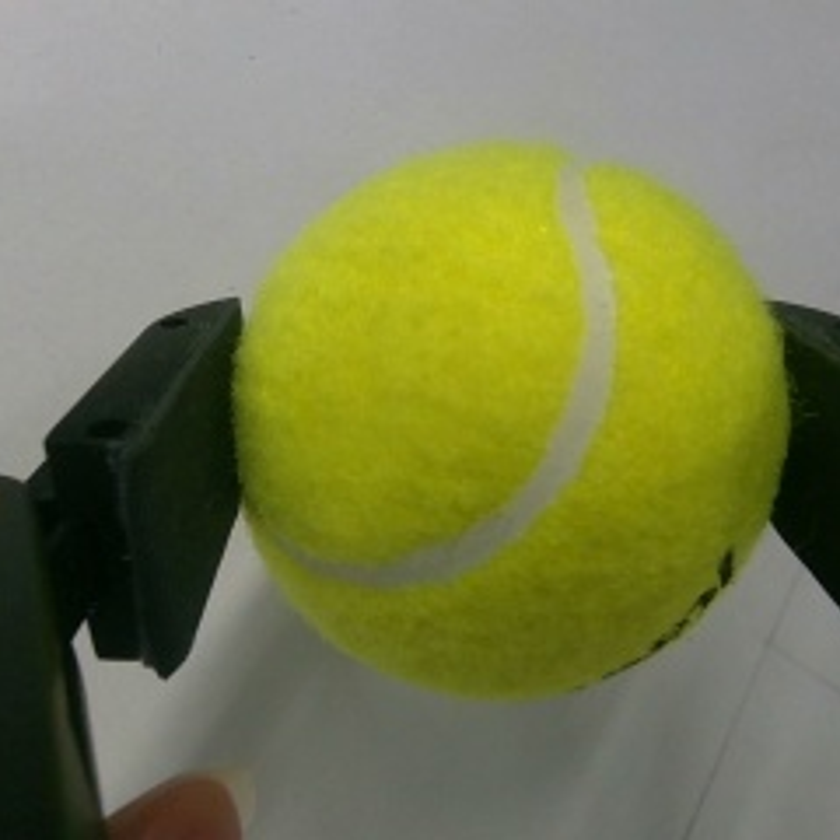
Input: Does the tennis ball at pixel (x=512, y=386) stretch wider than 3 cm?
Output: yes
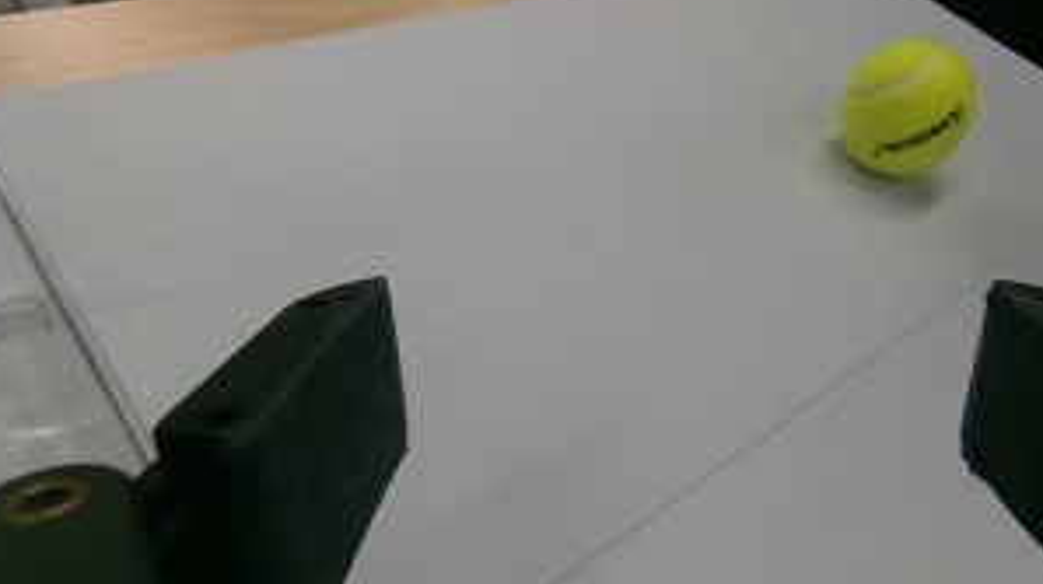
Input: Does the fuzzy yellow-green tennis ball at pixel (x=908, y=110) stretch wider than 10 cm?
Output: no
